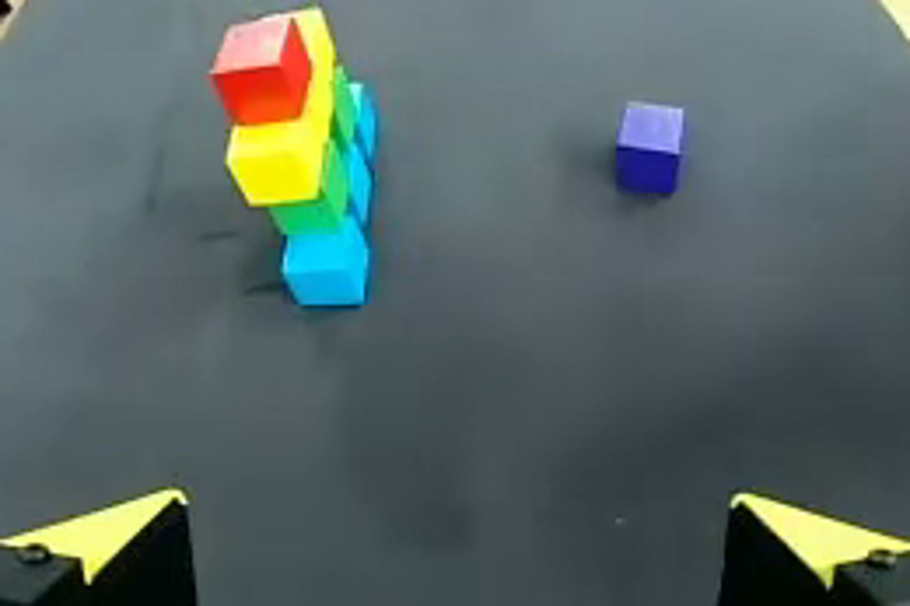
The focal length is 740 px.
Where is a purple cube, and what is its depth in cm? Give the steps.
Position in the image: (652, 145)
Opposite edges: (649, 106), (649, 197)
Apparent span = 197 - 106 = 91 px
True span: about 4.4 cm
Distance = focal length * true span / apparent span = 740 * 4.4 / 91 = 35.8 cm
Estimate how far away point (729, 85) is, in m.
0.388
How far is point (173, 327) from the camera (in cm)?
34.7
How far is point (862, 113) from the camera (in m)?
0.363
